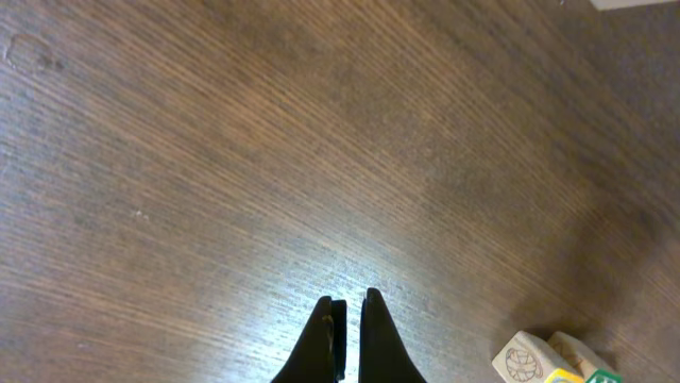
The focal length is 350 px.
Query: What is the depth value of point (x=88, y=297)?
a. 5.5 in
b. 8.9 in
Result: a.
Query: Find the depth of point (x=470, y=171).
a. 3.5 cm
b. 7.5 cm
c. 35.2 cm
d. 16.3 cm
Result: d.
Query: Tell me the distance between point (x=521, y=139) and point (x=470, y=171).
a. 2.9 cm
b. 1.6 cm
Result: a.
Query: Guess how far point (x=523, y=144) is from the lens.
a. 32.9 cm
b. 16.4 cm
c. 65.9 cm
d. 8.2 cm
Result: b.
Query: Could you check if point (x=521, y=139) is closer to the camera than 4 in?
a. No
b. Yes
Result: a.
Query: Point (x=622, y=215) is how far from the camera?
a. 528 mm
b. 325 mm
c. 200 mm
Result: c.
